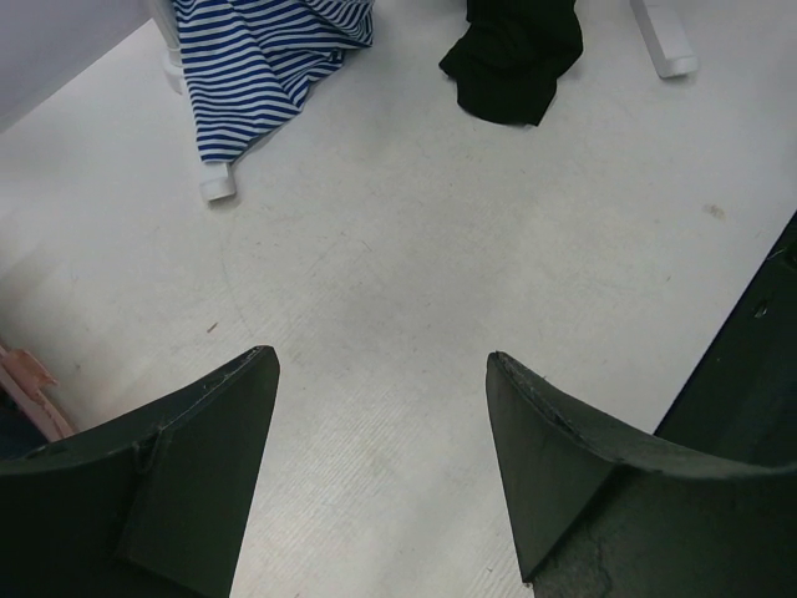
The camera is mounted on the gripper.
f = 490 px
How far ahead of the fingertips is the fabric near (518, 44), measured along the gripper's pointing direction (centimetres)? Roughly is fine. 42
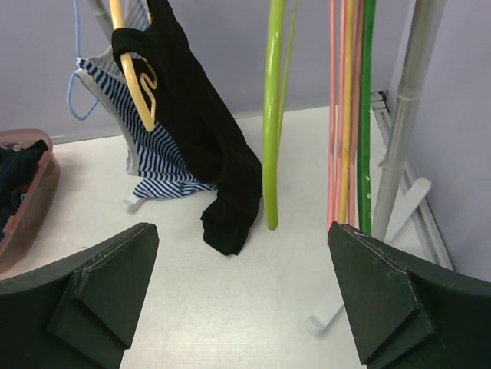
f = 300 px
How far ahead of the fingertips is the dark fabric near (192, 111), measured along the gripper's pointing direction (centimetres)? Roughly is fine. 29
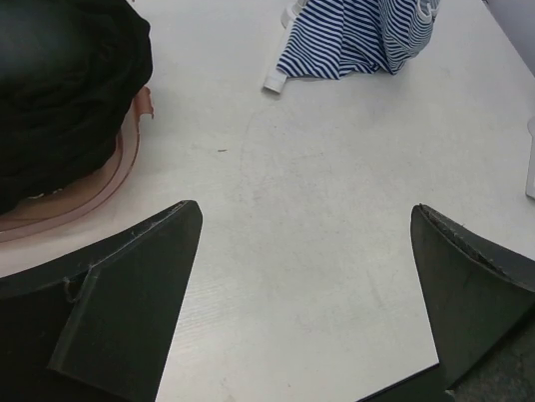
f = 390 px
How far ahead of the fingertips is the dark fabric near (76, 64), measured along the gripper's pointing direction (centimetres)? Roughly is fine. 21
